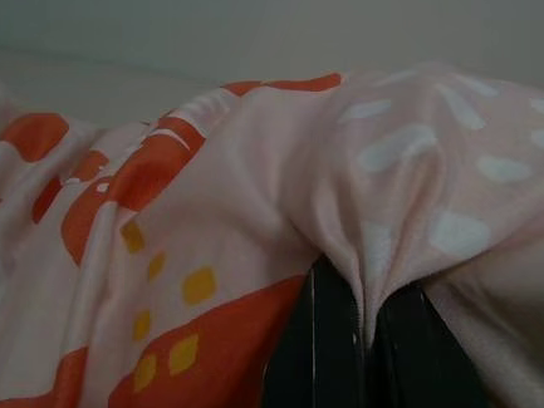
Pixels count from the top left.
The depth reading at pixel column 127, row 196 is 15.0 cm.
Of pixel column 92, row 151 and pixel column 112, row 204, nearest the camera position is pixel column 112, row 204.
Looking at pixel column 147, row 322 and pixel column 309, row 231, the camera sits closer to pixel column 309, row 231.
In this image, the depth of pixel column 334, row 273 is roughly 9.1 cm.
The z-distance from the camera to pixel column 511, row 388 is 8.5 cm.
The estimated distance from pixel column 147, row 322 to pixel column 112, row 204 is 4.2 cm.
